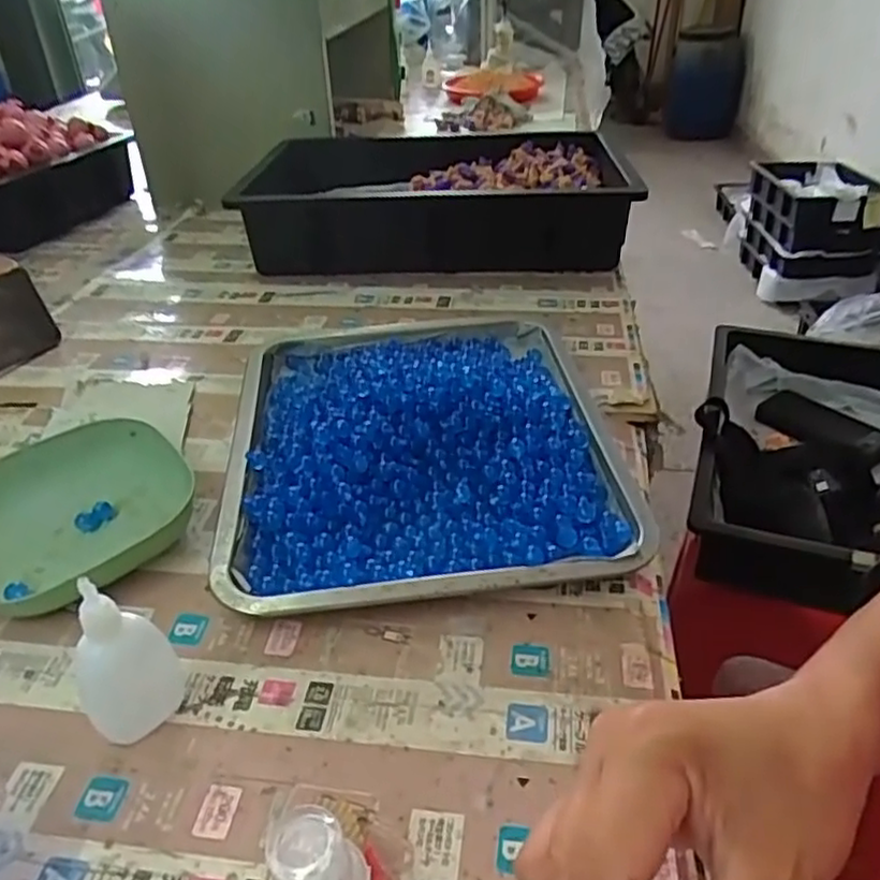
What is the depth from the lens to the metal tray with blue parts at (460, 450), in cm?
52.3
